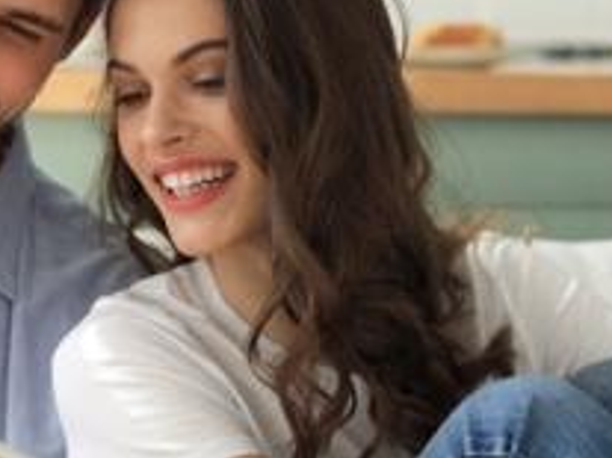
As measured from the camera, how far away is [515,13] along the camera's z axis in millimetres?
5651

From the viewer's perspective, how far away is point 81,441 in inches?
72.0

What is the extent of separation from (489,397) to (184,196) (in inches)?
11.4

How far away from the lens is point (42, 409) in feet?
6.60

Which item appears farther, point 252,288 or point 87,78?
point 87,78

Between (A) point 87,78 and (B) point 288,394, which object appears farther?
(A) point 87,78

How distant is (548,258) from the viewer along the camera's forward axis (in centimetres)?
222

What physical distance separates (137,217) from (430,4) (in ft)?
11.8

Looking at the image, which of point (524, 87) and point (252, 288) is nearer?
point (252, 288)

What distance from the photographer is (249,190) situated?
1.92 metres

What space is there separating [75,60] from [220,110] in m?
1.82

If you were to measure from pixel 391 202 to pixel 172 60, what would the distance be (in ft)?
0.72

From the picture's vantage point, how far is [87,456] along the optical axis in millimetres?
1818

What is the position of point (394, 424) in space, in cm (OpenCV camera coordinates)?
(7, 15, 194)

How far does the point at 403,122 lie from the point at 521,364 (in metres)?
0.22

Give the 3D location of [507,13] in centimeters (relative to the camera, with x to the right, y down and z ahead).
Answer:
(44, -48, 565)

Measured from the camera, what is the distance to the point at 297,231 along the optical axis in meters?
1.92

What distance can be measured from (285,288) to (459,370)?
16 cm

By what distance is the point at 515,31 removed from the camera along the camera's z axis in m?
5.67

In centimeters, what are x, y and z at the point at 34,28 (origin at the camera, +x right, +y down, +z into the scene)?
(-21, -15, 194)

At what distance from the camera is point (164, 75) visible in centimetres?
189
